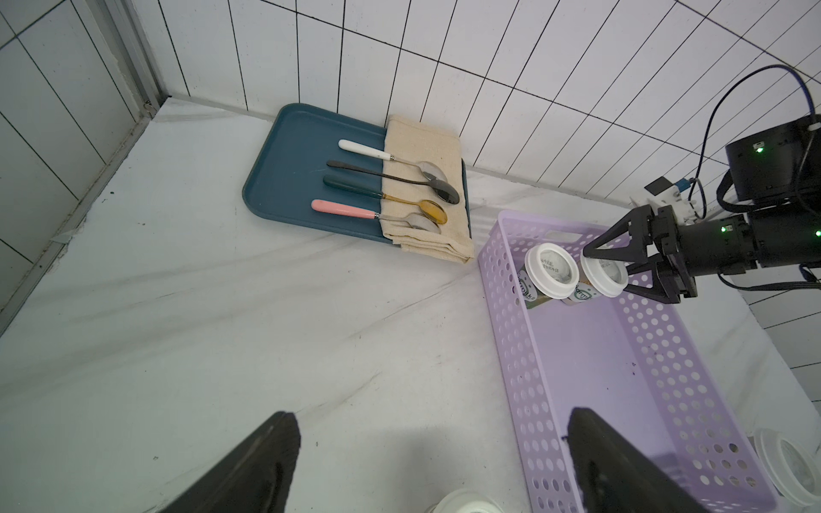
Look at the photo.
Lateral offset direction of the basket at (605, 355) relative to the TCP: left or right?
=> right
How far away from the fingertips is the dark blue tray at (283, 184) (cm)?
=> 37.9
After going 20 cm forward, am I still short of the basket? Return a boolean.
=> true
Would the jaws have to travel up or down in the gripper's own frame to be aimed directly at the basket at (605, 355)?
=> down
